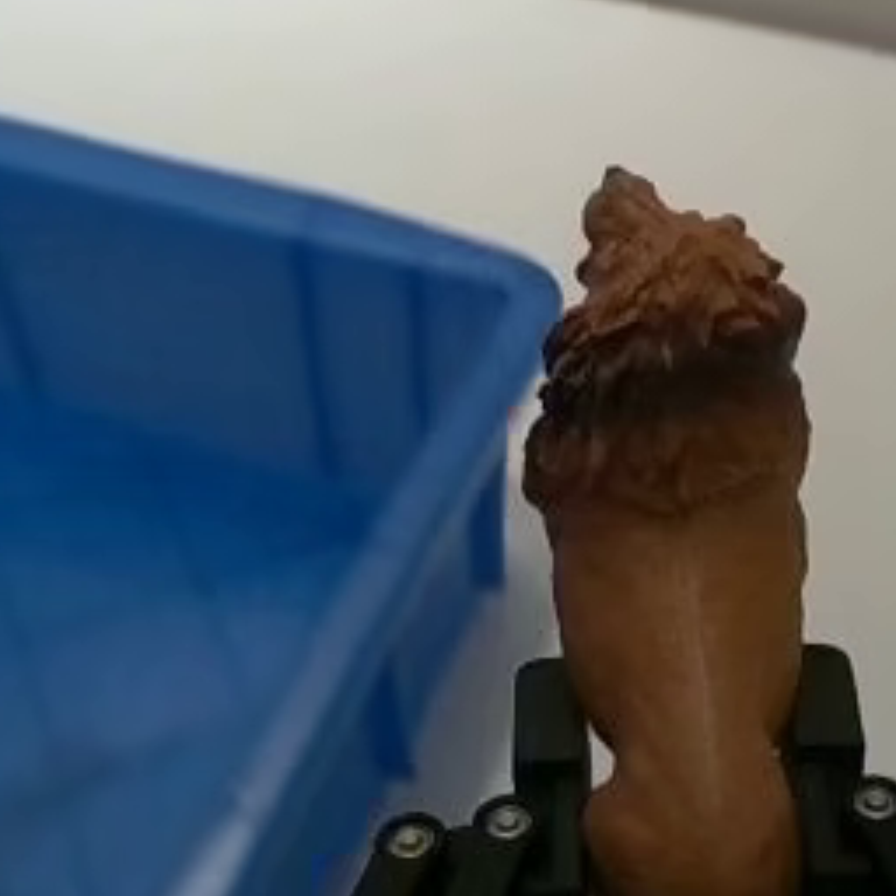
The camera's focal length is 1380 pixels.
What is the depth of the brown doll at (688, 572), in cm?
16.1
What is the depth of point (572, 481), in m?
0.161
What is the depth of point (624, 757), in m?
0.151
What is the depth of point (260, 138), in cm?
40.8
